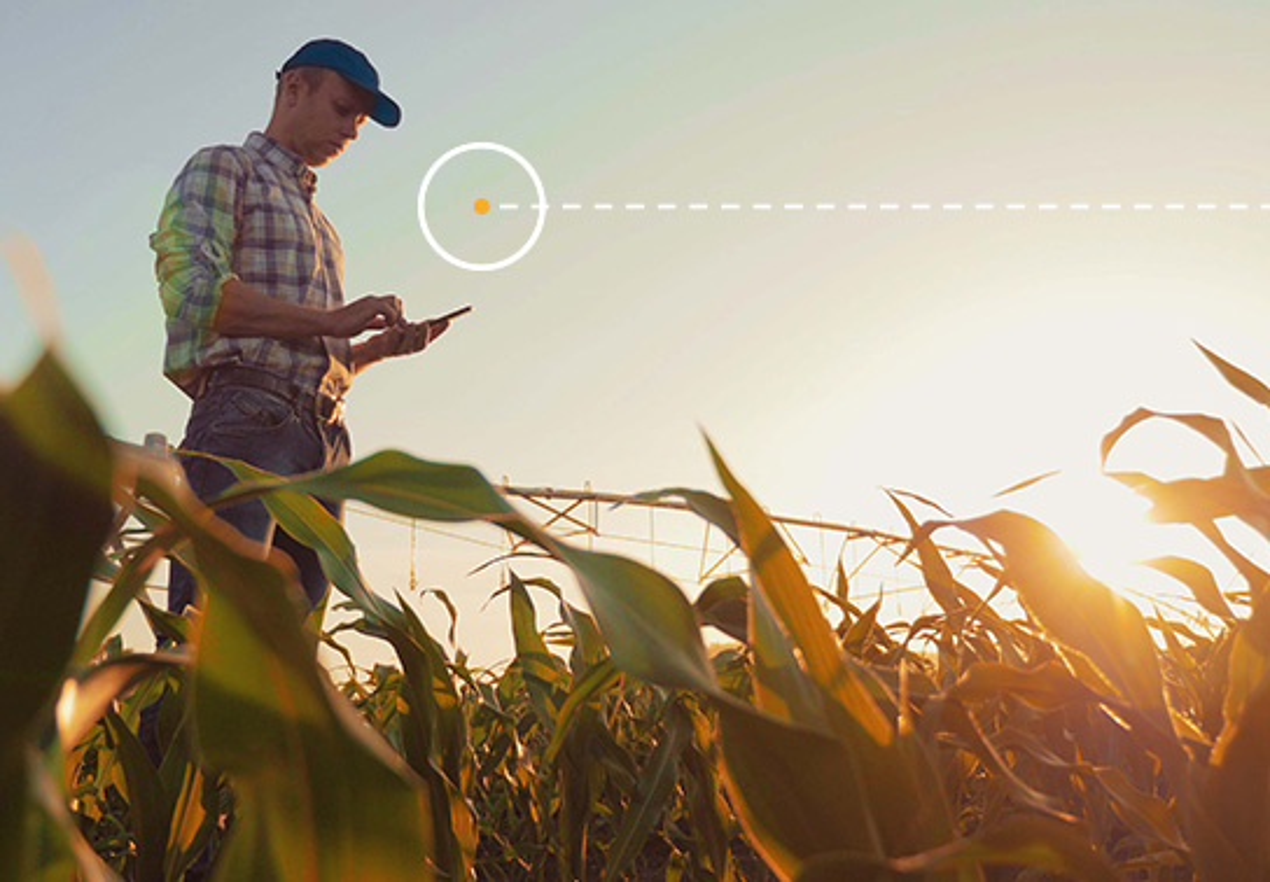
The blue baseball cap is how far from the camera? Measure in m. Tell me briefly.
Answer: The blue baseball cap is at a depth of 3.63 m.
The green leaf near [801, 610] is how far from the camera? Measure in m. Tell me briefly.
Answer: The green leaf near [801, 610] is at a depth of 1.44 m.
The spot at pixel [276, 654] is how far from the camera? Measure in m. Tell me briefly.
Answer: The spot at pixel [276, 654] is at a depth of 1.39 m.
